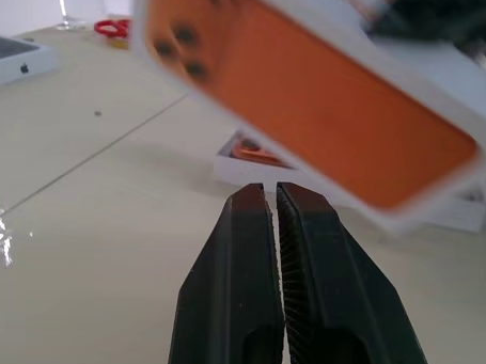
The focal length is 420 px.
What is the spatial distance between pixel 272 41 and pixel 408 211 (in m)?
0.095

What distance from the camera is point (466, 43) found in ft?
0.580

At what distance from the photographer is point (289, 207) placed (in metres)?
0.082

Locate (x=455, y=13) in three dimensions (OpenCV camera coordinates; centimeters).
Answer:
(7.9, -6.3, 15.4)

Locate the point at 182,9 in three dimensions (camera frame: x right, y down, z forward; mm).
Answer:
(-25, -72, 172)

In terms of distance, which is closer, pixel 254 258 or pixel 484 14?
pixel 254 258

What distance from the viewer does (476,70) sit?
0.172 metres

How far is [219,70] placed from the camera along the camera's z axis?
0.182 metres

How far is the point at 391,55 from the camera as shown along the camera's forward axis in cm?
15.3

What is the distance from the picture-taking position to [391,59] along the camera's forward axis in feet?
0.500

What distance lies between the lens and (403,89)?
0.157 m

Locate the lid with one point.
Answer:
[316,104]

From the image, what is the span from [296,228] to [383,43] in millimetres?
110

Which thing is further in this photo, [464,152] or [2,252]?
[2,252]

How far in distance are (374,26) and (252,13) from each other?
46mm

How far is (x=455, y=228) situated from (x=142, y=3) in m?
0.219

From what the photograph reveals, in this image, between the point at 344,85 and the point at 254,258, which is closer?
the point at 254,258

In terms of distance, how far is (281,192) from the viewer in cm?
9.1
